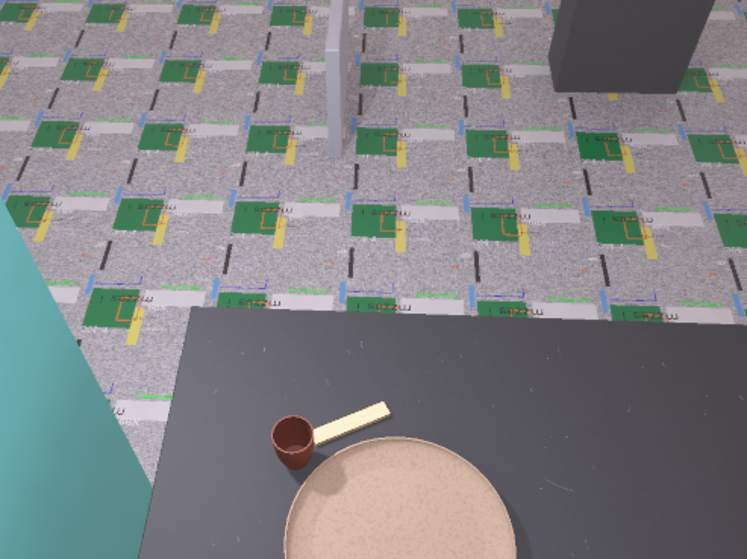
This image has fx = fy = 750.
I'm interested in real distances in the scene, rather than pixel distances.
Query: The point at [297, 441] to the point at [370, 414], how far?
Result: 10.1 centimetres
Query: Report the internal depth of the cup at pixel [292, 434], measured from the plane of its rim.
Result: 5.9 centimetres
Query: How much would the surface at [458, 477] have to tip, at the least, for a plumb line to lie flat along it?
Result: 67 deg
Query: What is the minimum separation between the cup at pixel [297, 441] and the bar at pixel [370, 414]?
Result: 1.2 centimetres
